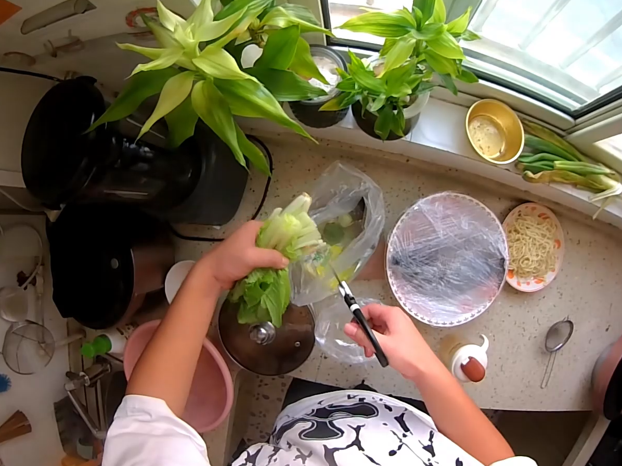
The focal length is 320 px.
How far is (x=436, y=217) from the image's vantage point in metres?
0.585

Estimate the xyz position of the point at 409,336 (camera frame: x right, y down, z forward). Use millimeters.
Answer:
(128, 133, 387)

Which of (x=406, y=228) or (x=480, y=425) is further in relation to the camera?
(x=406, y=228)

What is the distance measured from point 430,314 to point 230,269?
407 millimetres

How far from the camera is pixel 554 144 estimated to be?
47.1cm

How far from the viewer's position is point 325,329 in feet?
2.030

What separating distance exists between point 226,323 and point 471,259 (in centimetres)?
53.1

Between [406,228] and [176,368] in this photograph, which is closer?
[176,368]

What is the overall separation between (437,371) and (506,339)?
0.434 m

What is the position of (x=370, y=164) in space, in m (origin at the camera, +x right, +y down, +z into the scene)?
(0.131, -0.153, 0.695)

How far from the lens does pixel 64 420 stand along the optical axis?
658 millimetres

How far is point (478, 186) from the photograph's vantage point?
64.0cm

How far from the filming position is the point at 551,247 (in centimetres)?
59.5

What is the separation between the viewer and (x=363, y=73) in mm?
335

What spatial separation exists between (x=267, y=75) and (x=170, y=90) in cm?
9.2

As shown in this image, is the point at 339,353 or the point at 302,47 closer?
the point at 302,47

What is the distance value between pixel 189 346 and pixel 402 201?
520 millimetres

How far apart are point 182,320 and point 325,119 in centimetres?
39.5

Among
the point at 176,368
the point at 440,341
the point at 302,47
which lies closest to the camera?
the point at 302,47

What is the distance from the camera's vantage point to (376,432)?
1.190 ft

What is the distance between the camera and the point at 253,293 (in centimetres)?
39.0

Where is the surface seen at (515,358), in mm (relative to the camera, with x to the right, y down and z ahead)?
(518, 309, 643)

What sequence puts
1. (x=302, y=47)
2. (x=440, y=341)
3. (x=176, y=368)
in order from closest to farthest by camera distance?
(x=302, y=47) < (x=176, y=368) < (x=440, y=341)
